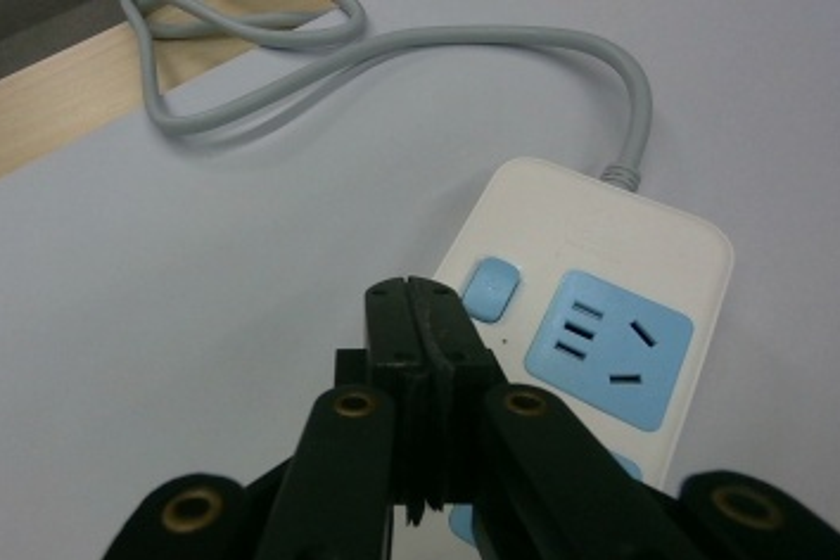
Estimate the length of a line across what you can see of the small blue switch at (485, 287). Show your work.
Actual size ≈ 1.1 cm
Edge pixels: (470, 280), (508, 299)
Size in the image = √((508 - 470)² + (299 - 280)²) = 42 px
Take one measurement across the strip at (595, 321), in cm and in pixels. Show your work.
Actual size ≈ 7.2 cm
Edge pixels: (440, 263), (702, 361)
Size in the image = √((702 - 440)² + (361 - 263)²) = 280 px
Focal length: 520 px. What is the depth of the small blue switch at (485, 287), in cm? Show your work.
Depth = focal length × actual size / size in the image = 520 × 1.1 / 42 = 13.6 cm
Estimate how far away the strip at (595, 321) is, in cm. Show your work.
Depth = focal length × actual size / size in the image = 520 × 7.2 / 280 = 13.4 cm
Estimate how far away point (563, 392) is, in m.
0.128
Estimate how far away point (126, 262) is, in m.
0.191
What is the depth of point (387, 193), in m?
0.198
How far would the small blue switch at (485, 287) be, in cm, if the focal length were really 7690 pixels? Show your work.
Depth = focal length × actual size / size in the image = 7690 × 1.1 / 42 = 201.4 cm
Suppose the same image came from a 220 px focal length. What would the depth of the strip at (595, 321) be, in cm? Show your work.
Depth = focal length × actual size / size in the image = 220 × 7.2 / 280 = 5.7 cm
